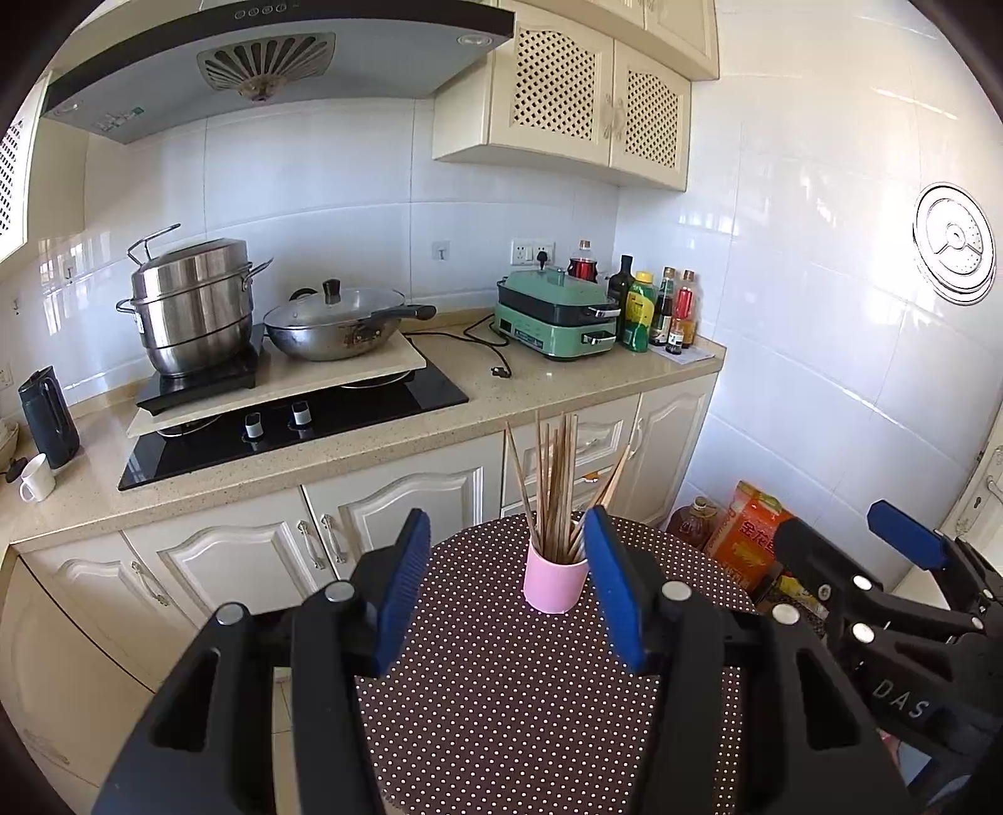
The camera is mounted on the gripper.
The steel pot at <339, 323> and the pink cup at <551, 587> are 56.2 centimeters apart.
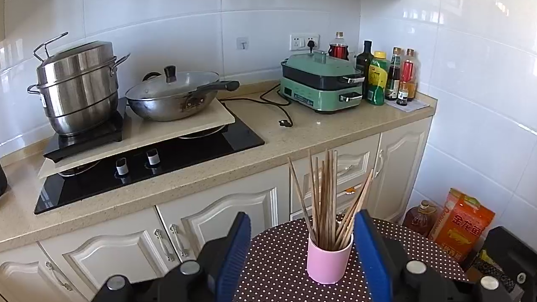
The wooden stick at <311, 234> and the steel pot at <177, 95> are 49.8 centimeters apart.
